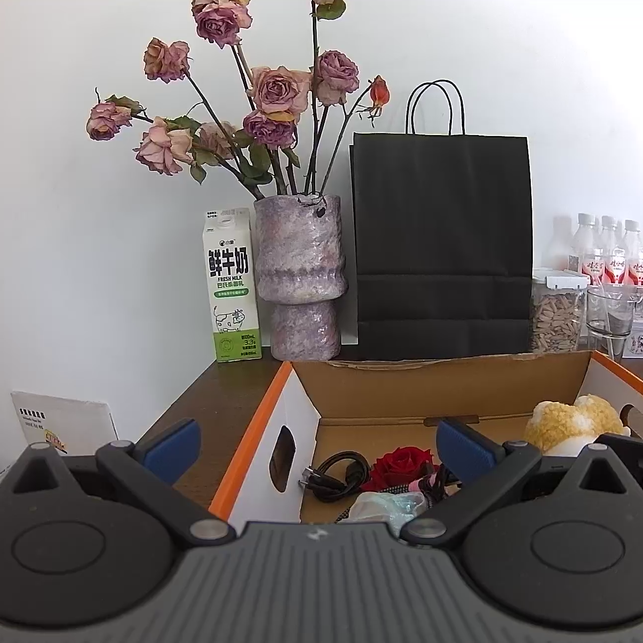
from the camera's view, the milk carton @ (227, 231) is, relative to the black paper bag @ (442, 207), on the left.
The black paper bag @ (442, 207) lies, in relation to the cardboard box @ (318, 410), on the right side of it in the image.
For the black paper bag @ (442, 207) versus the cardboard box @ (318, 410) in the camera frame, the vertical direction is up.
